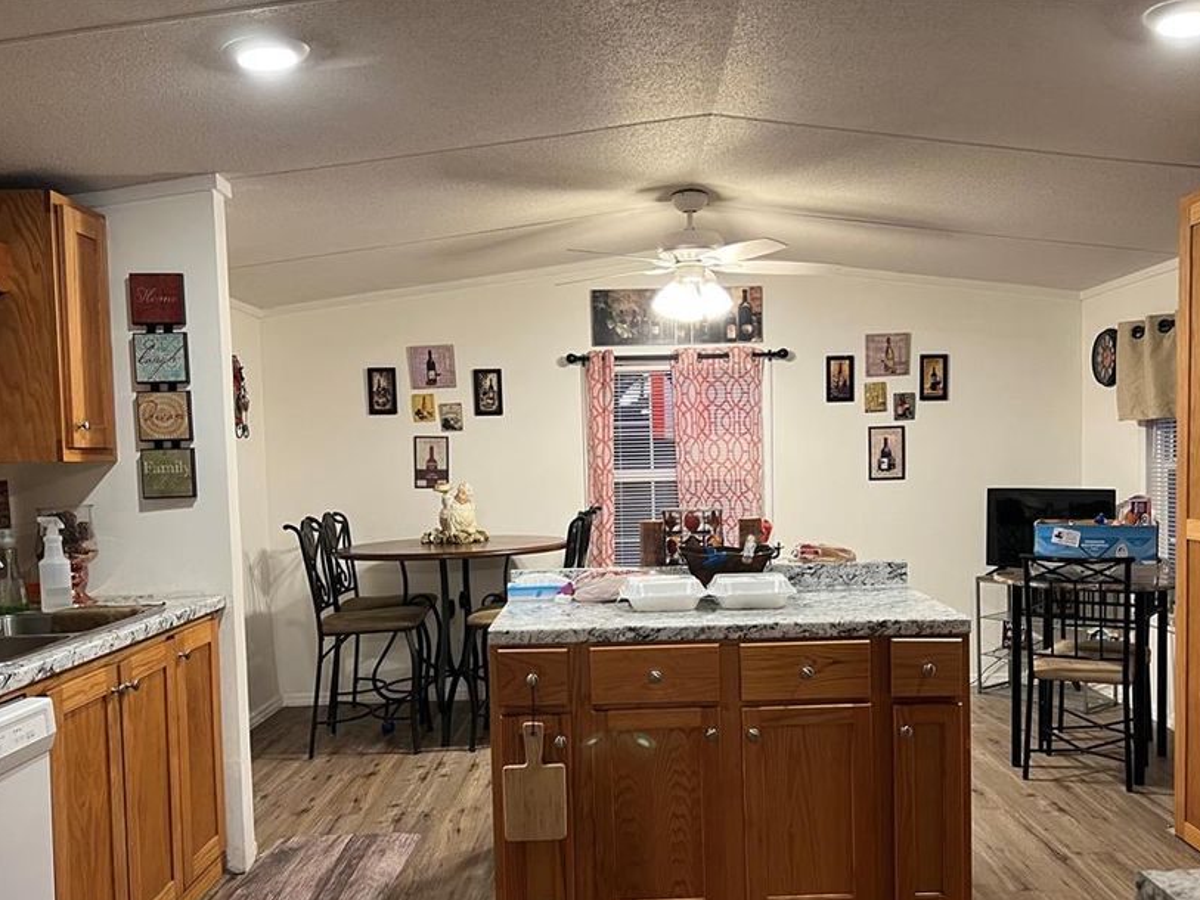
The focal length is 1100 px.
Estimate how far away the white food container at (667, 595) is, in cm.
314.1
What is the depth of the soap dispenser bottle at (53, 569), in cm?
332.2
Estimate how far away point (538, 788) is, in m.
2.834
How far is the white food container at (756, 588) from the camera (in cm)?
316.2
